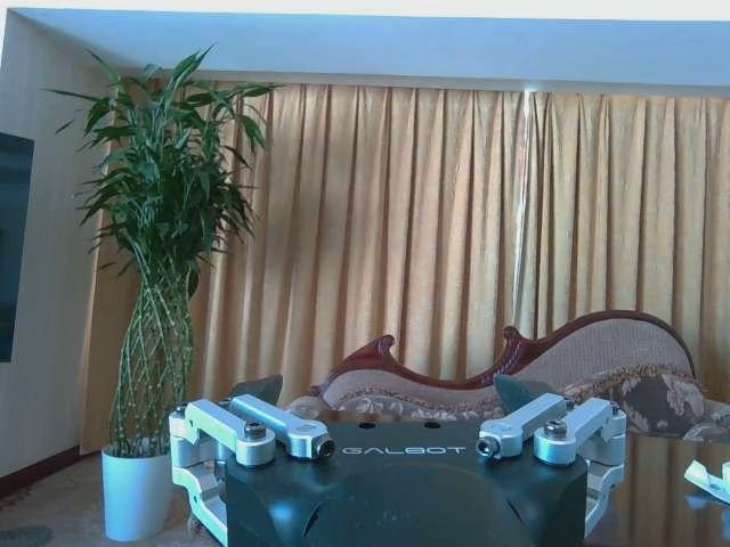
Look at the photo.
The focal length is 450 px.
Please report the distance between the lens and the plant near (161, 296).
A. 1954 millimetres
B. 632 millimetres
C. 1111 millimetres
A
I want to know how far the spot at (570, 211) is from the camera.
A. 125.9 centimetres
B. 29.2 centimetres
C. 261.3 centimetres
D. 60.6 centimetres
C
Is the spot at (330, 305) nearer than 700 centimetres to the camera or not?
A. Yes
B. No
A
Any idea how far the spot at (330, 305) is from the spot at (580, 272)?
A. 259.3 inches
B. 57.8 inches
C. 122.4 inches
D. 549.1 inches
B
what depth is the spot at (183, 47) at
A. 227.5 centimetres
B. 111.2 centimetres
A
